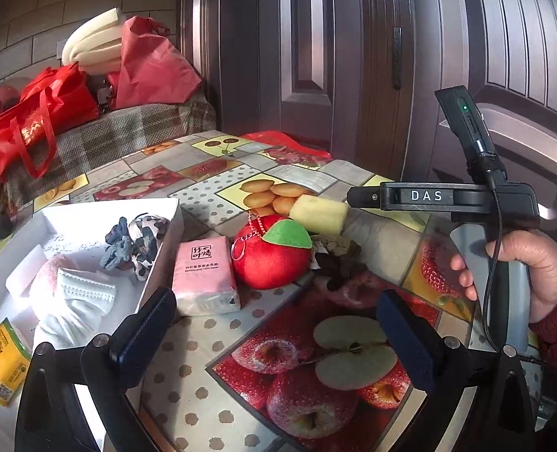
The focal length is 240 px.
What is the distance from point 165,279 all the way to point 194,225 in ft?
0.352

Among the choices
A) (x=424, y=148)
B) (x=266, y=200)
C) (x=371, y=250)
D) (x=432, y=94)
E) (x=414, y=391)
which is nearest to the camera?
(x=414, y=391)

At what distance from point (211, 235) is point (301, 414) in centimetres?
20.7

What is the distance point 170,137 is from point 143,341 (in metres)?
0.716

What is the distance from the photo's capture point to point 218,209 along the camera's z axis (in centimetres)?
31.2

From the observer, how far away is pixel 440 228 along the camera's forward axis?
26.7cm

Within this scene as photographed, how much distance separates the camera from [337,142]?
0.701m

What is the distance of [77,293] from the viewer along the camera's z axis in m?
0.111

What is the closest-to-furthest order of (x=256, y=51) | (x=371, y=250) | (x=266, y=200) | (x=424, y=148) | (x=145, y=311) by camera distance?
(x=145, y=311) < (x=371, y=250) < (x=266, y=200) < (x=424, y=148) < (x=256, y=51)

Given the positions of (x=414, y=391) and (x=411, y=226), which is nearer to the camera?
(x=414, y=391)

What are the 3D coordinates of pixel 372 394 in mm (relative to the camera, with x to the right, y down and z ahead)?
(61, 110, 120)

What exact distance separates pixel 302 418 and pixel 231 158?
1.488 feet

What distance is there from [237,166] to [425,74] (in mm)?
503

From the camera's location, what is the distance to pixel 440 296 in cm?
18.2

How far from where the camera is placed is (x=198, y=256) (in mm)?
193

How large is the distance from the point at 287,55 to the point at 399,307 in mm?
851

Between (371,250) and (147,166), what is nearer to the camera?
(371,250)

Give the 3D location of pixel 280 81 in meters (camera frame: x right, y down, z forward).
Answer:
(0.010, -0.511, 0.747)

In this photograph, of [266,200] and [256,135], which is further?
[256,135]

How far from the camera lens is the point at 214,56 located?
66.1 centimetres

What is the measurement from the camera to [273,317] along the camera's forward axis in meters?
0.177

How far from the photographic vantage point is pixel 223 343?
15.6cm

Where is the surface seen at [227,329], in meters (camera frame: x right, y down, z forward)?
(-0.038, 0.078, 0.167)
